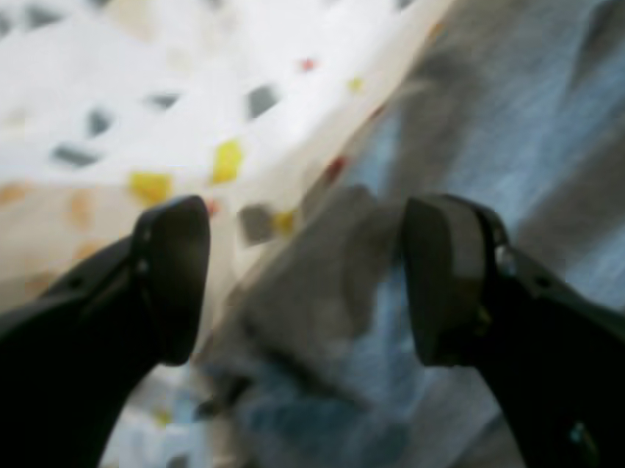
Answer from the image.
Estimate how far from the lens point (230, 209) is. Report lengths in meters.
about 0.133 m
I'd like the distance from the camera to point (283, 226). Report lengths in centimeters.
about 13.2 cm
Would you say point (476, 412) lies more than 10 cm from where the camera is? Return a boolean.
true
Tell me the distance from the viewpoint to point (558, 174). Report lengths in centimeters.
about 14.6 cm
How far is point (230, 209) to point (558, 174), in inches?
about 4.7 in
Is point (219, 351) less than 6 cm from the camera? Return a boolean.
false
